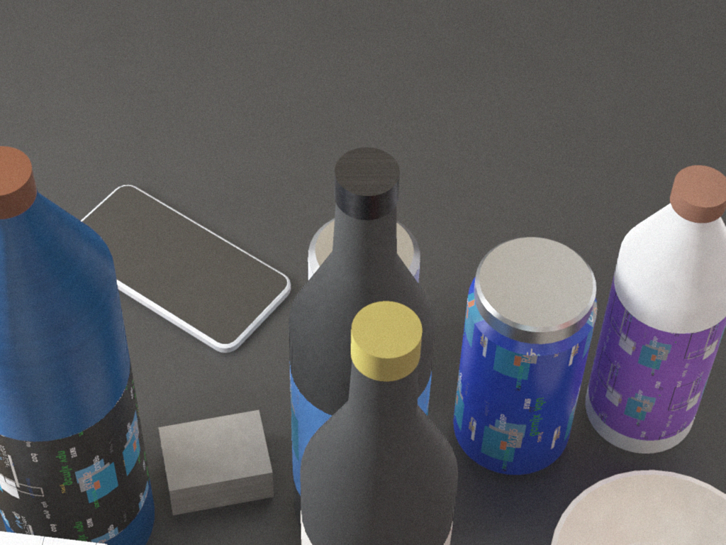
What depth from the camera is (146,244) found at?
3.512ft

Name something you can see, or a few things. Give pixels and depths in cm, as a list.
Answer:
- bottle (663, 319): 87.8 cm

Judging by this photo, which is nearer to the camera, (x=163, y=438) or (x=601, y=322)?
(x=163, y=438)

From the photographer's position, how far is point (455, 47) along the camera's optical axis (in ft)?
3.965

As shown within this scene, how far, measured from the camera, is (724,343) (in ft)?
3.407

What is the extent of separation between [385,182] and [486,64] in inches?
19.69

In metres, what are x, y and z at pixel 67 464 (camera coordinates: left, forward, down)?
(0.154, 0.821, 0.100)

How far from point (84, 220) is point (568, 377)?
37.3cm

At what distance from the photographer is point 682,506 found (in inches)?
36.91

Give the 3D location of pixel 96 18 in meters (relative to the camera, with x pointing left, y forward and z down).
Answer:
(0.207, 1.220, -0.197)

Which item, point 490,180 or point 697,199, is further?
point 490,180

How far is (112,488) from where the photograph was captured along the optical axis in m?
0.861

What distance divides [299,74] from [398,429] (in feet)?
1.758

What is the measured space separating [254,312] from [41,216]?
32.6 centimetres

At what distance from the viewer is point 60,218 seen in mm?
739

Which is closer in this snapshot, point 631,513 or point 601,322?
point 631,513

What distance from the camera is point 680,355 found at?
0.902 meters

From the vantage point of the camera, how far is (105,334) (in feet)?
2.524
